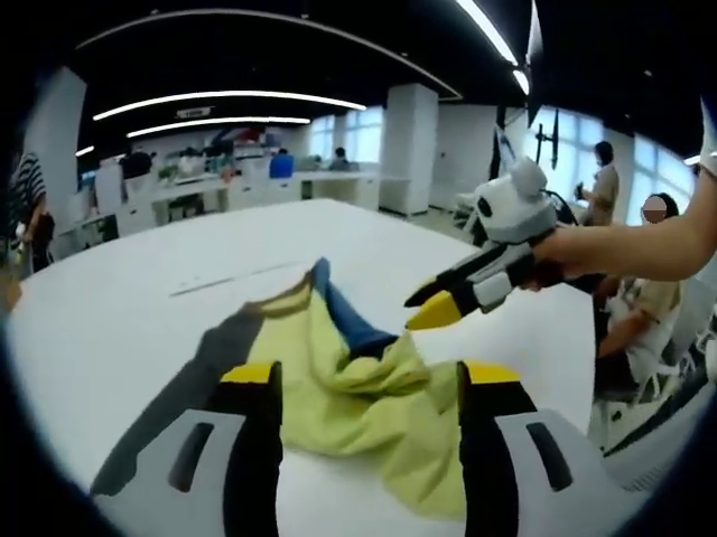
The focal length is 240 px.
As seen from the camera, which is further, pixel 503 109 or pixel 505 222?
pixel 503 109

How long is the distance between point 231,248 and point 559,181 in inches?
170.20

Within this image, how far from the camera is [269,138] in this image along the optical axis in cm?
492.2

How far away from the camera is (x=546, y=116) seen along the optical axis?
8.369 feet

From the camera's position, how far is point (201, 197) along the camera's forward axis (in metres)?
3.54

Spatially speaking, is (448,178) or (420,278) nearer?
(420,278)

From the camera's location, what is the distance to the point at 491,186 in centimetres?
20.2

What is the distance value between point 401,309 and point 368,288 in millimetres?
78

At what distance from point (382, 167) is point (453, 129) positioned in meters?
1.65

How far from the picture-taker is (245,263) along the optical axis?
45.3 cm

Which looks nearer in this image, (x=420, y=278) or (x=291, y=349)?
(x=291, y=349)

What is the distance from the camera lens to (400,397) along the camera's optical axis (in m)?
0.17

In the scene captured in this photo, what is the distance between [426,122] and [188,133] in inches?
203.73

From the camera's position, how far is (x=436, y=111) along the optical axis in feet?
12.04

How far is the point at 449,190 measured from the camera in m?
4.32

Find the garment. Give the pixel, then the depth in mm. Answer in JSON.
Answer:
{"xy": [353, 391], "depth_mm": 182}

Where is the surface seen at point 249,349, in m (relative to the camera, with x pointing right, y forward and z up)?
(-0.136, 0.236, -0.098)

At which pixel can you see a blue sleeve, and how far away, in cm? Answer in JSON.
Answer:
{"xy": [343, 319], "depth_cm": 27.3}

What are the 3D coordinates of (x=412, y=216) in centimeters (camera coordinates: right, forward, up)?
(79.4, 412.5, 84.9)
